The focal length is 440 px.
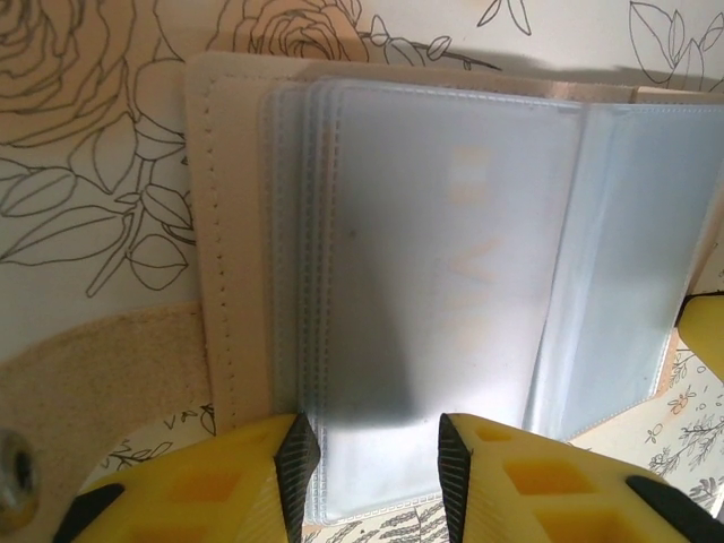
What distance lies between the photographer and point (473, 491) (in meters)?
0.07

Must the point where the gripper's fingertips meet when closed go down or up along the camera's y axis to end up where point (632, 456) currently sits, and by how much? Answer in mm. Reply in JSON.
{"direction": "down", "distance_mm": 40}

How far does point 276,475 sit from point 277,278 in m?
0.03

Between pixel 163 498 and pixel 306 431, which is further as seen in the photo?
pixel 306 431

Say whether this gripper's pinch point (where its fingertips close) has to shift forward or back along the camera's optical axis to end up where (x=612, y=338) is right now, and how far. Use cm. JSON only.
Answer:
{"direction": "forward", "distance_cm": 3.7}

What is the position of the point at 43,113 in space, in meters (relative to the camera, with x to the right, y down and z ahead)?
(-0.047, -0.023, 0.063)

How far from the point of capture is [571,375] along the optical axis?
0.13 m

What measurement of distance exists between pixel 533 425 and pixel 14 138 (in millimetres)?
133

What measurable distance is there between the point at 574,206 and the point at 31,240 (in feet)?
0.36

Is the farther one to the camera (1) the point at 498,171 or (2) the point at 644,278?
(2) the point at 644,278

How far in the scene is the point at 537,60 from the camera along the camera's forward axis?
9.8 cm

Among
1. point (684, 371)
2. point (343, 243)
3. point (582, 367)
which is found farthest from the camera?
point (684, 371)

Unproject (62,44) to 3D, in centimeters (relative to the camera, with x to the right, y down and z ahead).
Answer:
(-4.3, -3.2, 6.2)

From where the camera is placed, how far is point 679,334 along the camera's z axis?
0.15 meters

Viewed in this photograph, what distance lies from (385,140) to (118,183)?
0.04 metres

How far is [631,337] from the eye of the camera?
0.449 ft

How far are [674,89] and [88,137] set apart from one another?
0.14 m

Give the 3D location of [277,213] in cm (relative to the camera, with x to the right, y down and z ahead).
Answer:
(-1.6, -1.0, 7.8)

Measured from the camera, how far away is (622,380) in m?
0.14

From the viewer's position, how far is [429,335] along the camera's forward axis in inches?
3.78

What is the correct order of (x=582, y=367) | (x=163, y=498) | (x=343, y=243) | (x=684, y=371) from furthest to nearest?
1. (x=684, y=371)
2. (x=582, y=367)
3. (x=343, y=243)
4. (x=163, y=498)

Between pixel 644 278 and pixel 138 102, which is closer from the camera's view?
pixel 138 102

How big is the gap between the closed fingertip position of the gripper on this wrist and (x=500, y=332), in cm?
3.9

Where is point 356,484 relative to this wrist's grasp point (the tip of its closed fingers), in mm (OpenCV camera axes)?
(-4, 15, 9)

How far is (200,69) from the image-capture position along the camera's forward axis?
6.9cm

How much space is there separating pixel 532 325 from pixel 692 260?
0.243 feet

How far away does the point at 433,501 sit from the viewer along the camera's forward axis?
0.13 metres
